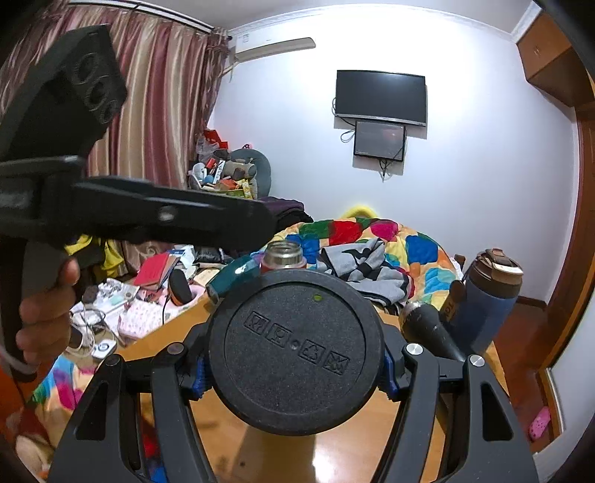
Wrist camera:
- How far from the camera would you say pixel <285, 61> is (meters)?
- 1.7 m
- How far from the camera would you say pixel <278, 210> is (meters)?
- 1.1 m
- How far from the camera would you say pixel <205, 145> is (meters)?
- 2.1 m
